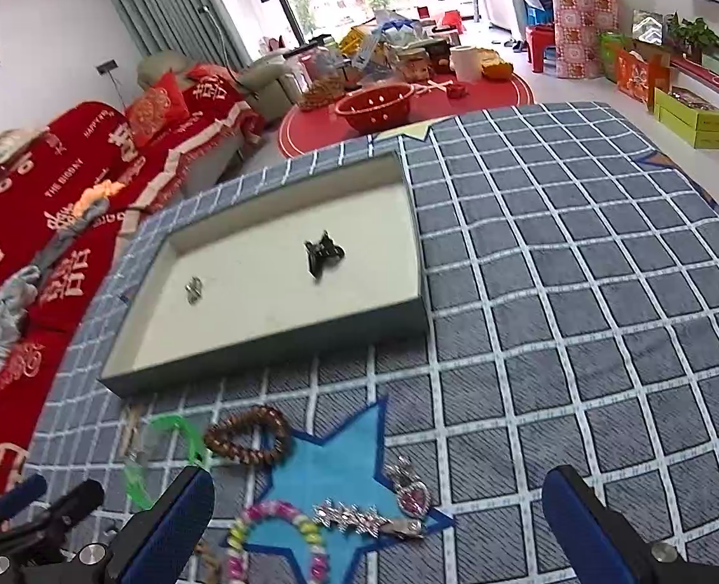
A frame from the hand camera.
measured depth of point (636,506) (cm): 13
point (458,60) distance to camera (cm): 92
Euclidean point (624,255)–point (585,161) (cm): 15
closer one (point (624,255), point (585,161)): point (624,255)
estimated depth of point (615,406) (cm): 17
